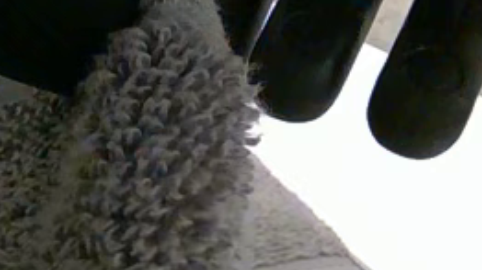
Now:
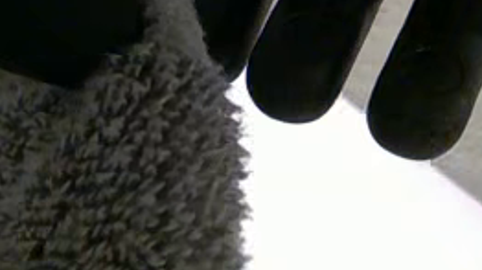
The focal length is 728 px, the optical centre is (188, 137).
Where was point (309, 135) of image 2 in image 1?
hidden
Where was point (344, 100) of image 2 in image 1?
hidden
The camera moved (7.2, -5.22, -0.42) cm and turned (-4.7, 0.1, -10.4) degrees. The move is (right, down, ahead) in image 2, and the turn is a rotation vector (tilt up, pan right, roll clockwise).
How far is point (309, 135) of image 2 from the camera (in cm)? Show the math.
In image 1: hidden, so can't triangulate
Estimated depth ≈ 58.9 cm
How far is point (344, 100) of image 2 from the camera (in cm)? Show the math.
In image 1: hidden, so can't triangulate
Estimated depth ≈ 66.7 cm
